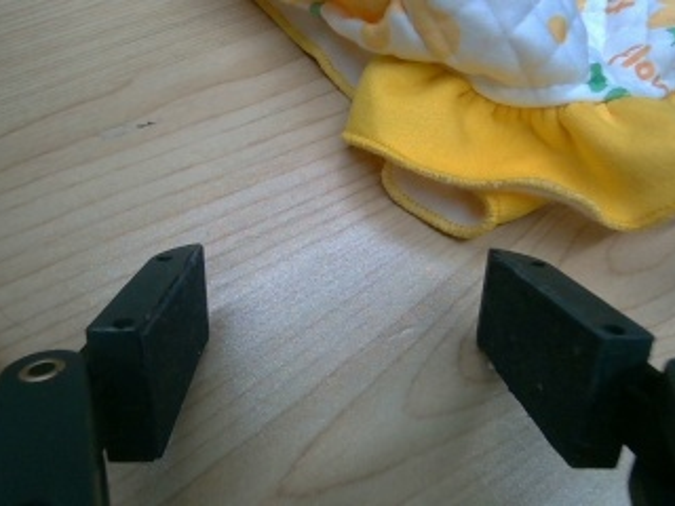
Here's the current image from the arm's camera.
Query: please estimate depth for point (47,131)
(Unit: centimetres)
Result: 13 cm
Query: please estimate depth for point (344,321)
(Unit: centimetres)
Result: 11 cm
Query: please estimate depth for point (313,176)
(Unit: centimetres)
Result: 13 cm
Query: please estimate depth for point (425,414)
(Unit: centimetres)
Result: 10 cm
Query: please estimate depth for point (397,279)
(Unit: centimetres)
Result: 12 cm
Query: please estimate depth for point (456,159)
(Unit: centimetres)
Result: 12 cm
